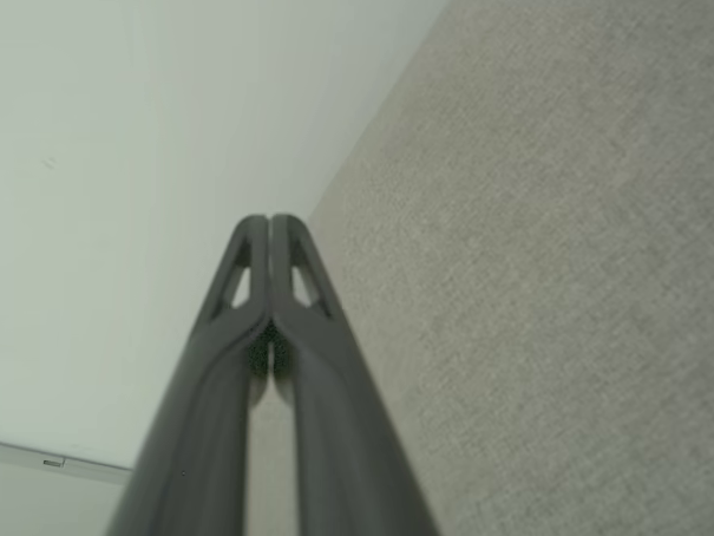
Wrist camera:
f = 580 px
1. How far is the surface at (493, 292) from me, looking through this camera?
The range from the camera to the surface at (493, 292) is 24.6 cm.
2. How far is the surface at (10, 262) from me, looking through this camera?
The range from the camera to the surface at (10, 262) is 67.0 cm.
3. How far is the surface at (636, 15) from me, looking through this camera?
The range from the camera to the surface at (636, 15) is 22.3 cm.
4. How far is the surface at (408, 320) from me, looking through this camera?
The range from the camera to the surface at (408, 320) is 29.3 cm.
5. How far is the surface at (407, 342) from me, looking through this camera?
The range from the camera to the surface at (407, 342) is 29.0 cm.
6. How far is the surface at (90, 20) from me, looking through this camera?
The range from the camera to the surface at (90, 20) is 50.7 cm.
